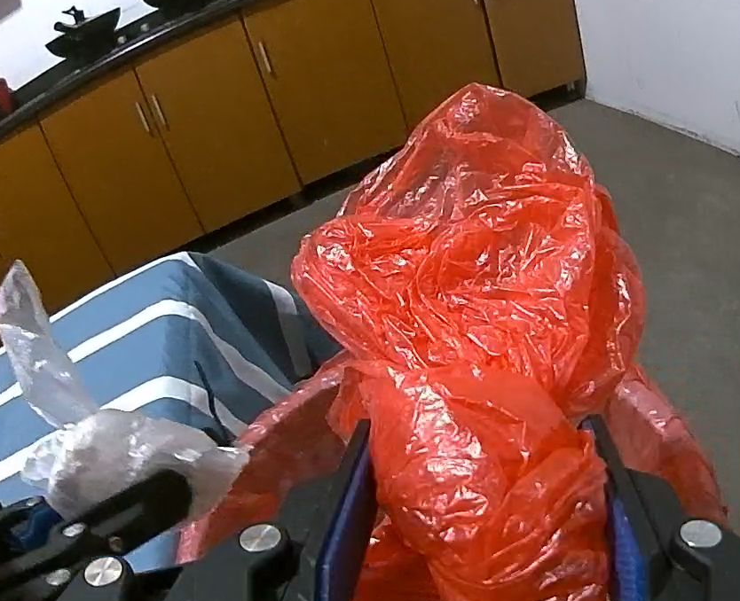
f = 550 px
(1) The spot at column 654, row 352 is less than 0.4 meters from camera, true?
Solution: Nope.
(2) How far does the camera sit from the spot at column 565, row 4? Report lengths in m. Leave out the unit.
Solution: 1.70
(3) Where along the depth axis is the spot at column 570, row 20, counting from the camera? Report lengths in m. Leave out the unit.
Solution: 1.74
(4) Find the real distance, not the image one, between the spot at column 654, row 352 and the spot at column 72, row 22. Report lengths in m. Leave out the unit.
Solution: 2.02
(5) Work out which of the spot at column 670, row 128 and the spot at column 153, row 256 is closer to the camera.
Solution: spot at column 670, row 128
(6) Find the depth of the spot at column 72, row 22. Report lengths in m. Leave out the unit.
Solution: 1.54
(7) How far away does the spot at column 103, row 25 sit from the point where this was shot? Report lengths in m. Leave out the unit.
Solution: 1.58
